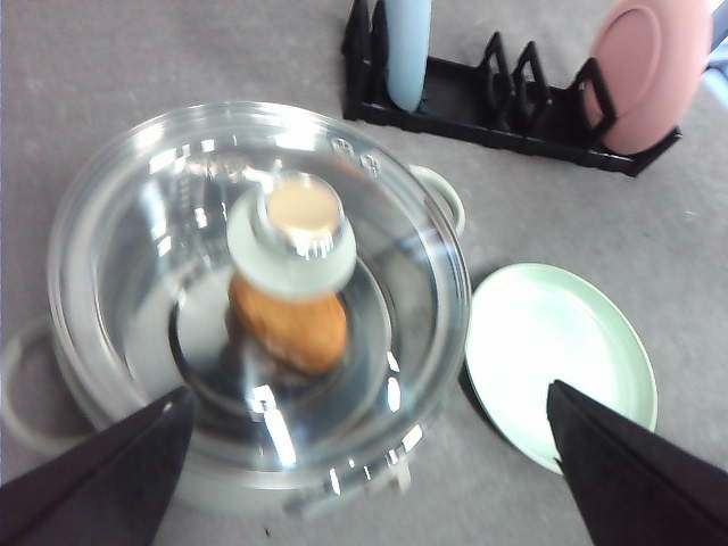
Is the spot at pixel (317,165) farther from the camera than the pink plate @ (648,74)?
no
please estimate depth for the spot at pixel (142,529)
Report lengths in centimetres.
10.0 centimetres
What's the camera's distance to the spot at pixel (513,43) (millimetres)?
774 millimetres
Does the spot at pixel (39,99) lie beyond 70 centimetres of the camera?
no
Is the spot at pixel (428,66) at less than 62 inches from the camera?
yes
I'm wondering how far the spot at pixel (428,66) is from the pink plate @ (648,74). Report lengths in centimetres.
25.5 centimetres
